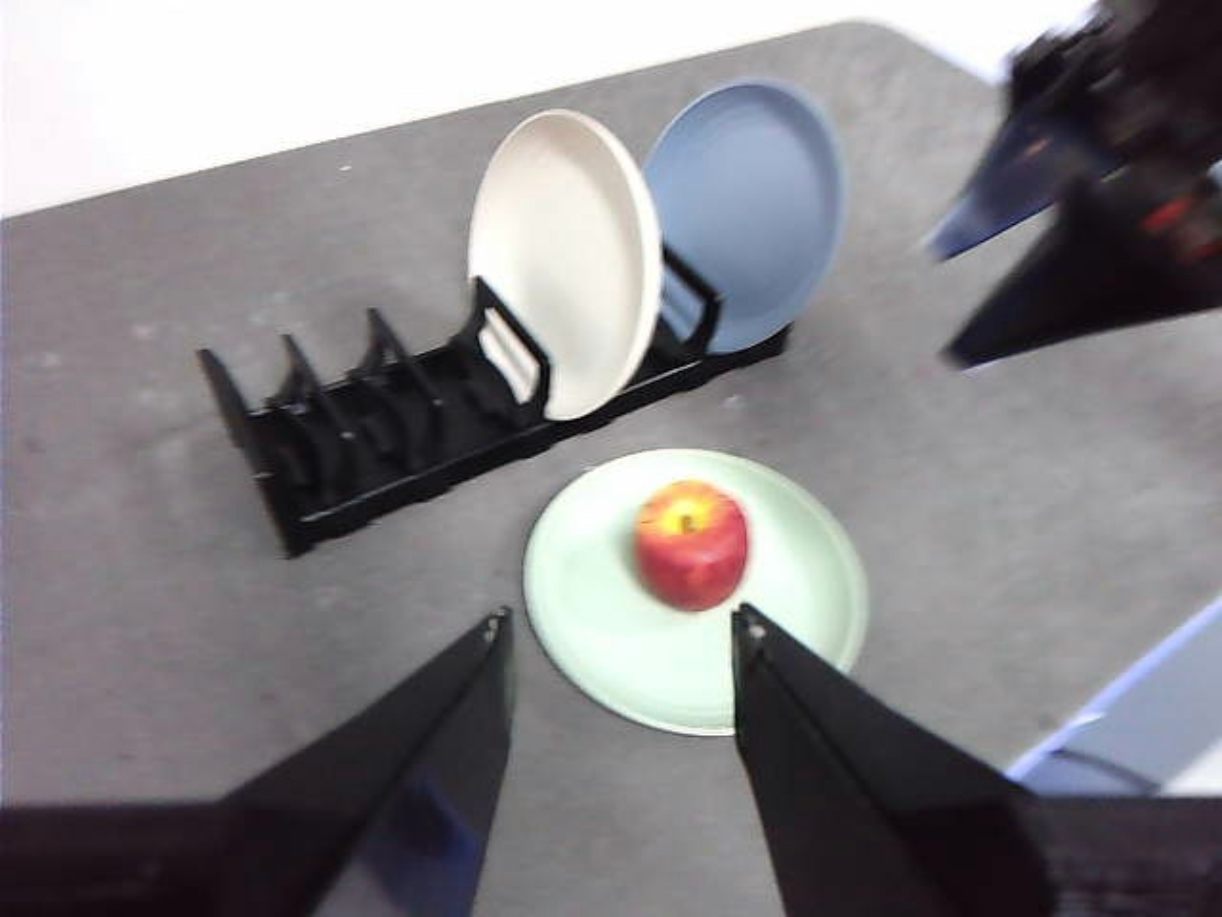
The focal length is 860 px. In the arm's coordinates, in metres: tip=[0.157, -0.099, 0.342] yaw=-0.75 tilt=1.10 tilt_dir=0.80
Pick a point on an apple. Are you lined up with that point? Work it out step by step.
Apple: pixel (690, 526)
Going straight down, the gripper lands: below the picture
Offset right in the picture ≈ 0.049 m
Offset up in the picture ≈ 0.236 m
Picture right, in the arm's axes = (cos(yaw), sin(yaw)) = (cos(-0.75), sin(-0.75)) = (0.732, -0.682)
Picture up, in the arm's axes = (-sin(yaw), cos(yaw)) = (0.682, 0.732)
Move = offset right * picture right + offset up * picture up = 0.049 * (0.732, -0.682) + 0.236 * (0.682, 0.732) = (0.197, 0.139) m
New position = tip + move = (0.157, -0.099) + (0.197, 0.139) = (0.354, 0.040) m
Distance to move = sqrt(0.197^2 + 0.139^2) = 0.241 m
Lined up (within 0.02 m)? 0.241 >= 0.02, so no
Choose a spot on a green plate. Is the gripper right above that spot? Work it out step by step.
Green plate: pixel (652, 660)
Going straight down, the gripper lands: below the picture
Offset right in the picture ≈ 0.030 m
Offset up in the picture ≈ 0.185 m
Picture right, in the arm's axes = (cos(yaw), sin(yaw)) = (cos(-0.75), sin(-0.75)) = (0.732, -0.682)
Picture up, in the arm's axes = (-sin(yaw), cos(yaw)) = (0.682, 0.732)
Move = offset right * picture right + offset up * picture up = 0.030 * (0.732, -0.682) + 0.185 * (0.682, 0.732) = (0.148, 0.115) m
New position = tip + move = (0.157, -0.099) + (0.148, 0.115) = (0.305, 0.016) m
Distance to move = sqrt(0.148^2 + 0.115^2) = 0.187 m
Lined up (within 0.02 m)? 0.187 >= 0.02, so no
